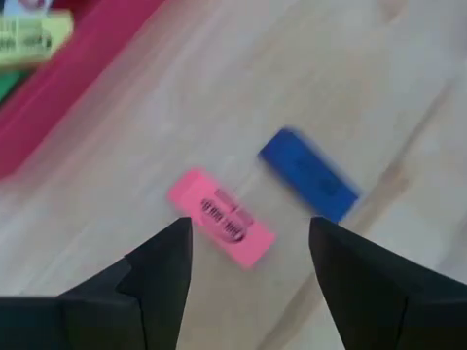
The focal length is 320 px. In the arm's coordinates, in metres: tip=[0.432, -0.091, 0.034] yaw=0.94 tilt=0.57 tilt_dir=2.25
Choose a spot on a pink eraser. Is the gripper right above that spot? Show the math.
Pink eraser: pixel (221, 218)
Going straight down, the gripper lands at: (235, 234)
Offset right in the image ≈ -0.007 m
Offset up in the image ≈ 0.007 m
Image right, in the arm's axes = (cos(yaw), sin(yaw)) = (cos(0.94), sin(0.94)) = (0.590, 0.808)
Image up, in the arm's axes = (-sin(yaw), cos(yaw)) = (-0.808, 0.590)
Move = offset right * image right + offset up * image up = -0.007 * (0.590, 0.808) + 0.007 * (-0.808, 0.590) = (-0.010, -0.002) m
New position = tip + move = (0.432, -0.091) + (-0.010, -0.002) = (0.422, -0.093) m
Distance to move = sqrt((-0.010)^2 + (-0.002)^2) = 0.010 m
Lined up (within 0.02 m)? 0.010 < 0.02, so yes
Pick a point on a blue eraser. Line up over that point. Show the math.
Blue eraser: pixel (308, 175)
Going straight down, the gripper lands at: (235, 234)
Offset right in the image ≈ 0.034 m
Offset up in the image ≈ 0.028 m
Image right, in the arm's axes = (cos(yaw), sin(yaw)) = (cos(0.94), sin(0.94)) = (0.590, 0.808)
Image up, in the arm's axes = (-sin(yaw), cos(yaw)) = (-0.808, 0.590)
Move = offset right * image right + offset up * image up = 0.034 * (0.590, 0.808) + 0.028 * (-0.808, 0.590) = (-0.003, 0.044) m
New position = tip + move = (0.432, -0.091) + (-0.003, 0.044) = (0.429, -0.047) m
Distance to move = sqrt((-0.003)^2 + 0.044^2) = 0.044 m
Already lined up (within 0.02 m)? 0.044 >= 0.02, so no
